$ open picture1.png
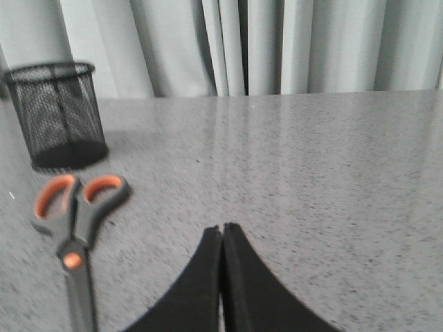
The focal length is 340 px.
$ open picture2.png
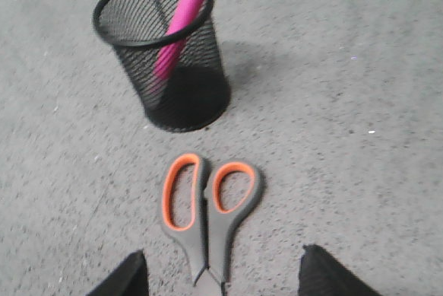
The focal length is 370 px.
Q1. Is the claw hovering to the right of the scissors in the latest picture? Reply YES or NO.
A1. YES

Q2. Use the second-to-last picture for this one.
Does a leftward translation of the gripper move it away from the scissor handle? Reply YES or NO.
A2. NO

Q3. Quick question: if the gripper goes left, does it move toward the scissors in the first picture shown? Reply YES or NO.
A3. YES

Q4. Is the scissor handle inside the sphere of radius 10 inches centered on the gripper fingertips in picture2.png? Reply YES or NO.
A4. YES

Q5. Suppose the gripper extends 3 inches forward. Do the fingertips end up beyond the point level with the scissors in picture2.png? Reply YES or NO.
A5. NO

